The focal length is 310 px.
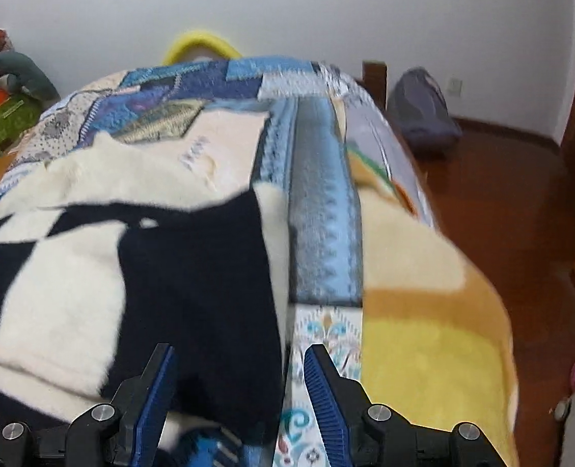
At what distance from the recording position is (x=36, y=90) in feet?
3.889

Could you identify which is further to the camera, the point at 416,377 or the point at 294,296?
the point at 294,296

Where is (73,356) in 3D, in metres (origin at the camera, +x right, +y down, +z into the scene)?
(-0.116, 0.065, 0.133)

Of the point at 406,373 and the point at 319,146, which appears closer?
the point at 406,373

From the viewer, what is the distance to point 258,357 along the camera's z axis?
0.470ft

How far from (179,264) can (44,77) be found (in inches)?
71.10

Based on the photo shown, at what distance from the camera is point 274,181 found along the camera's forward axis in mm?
263

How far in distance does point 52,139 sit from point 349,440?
829 mm

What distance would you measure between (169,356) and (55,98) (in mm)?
1939

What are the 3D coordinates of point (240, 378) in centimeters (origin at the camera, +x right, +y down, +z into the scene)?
(-2.1, 6.8, 13.5)

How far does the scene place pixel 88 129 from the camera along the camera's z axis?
1.855 feet

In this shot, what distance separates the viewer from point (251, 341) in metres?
0.149

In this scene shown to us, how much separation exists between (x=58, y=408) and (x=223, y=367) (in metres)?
0.096

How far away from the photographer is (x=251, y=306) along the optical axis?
0.532 feet

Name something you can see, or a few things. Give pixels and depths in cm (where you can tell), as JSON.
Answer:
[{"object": "yellow hoop", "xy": [199, 41]}, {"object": "sweater", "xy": [70, 285], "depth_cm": 16.9}, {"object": "dark bag", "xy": [426, 107], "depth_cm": 119.6}]

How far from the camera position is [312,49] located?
1309 mm

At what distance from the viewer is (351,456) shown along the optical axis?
2.36 inches

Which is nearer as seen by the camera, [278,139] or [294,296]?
[294,296]
